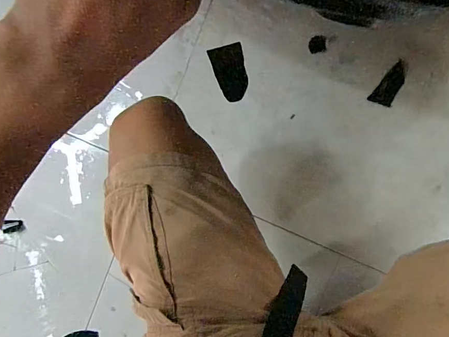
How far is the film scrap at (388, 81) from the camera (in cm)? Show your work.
Opposite edges: (404, 61), (372, 102)
Physical span ≈ 9.7 cm
Apparent span = √((404 - 372)² + (102 - 61)²) = 52 px
Focal length ≈ 350 px
Depth = focal length · physical span / apparent span = 350 · 9.7 / 52 = 65.3 cm
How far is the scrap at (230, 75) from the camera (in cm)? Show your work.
Opposite edges: (223, 45), (238, 101)
Physical span ≈ 11.4 cm
Apparent span = √((238 - 223)² + (101 - 45)²) = 58 px
Depth = focal length · physical span / apparent span = 350 · 11.4 / 58 = 68.8 cm
